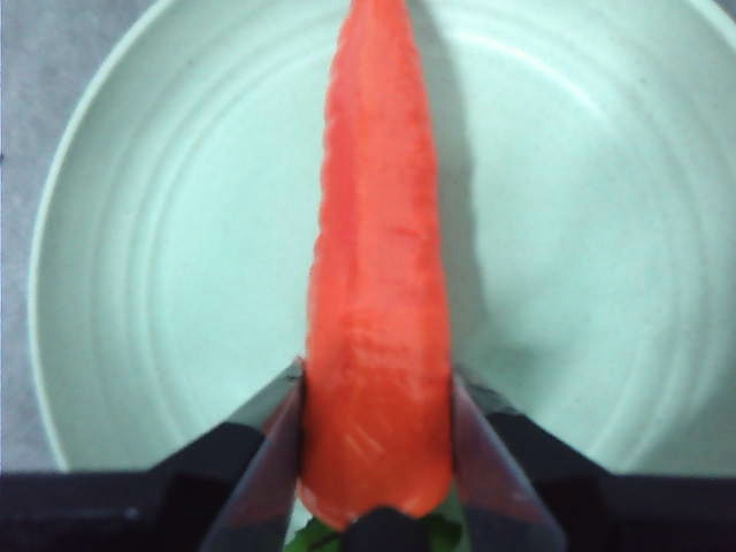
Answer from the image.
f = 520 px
Seen from the camera, which is farther off, the plate @ (148, 230) or the spot at pixel (344, 426)?
the plate @ (148, 230)
What is the distance between the camera and the spot at pixel (258, 110)? Use millimetres.
~164mm
Is the carrot @ (374, 276) less than 200mm away from where the picture was taken? Answer yes or no.
yes
